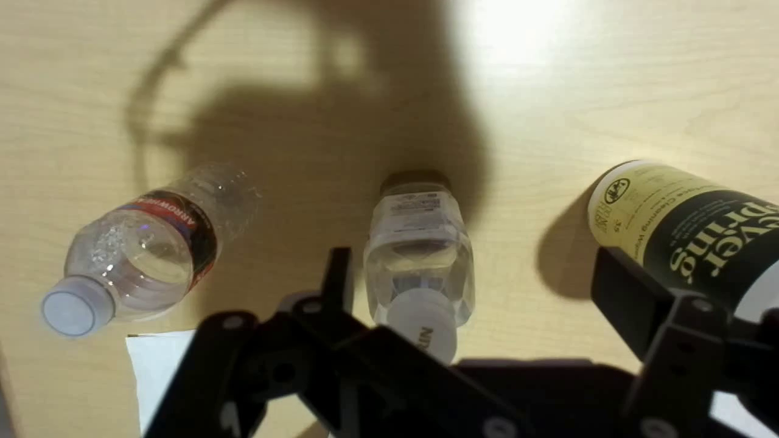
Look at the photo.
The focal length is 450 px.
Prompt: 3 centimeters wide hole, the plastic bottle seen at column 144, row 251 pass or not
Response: Nope.

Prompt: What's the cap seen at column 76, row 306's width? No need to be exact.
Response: 3 centimeters.

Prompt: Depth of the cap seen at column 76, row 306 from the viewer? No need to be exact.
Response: 20 centimeters.

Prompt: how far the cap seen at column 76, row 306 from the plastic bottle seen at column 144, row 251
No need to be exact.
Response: 4 centimeters.

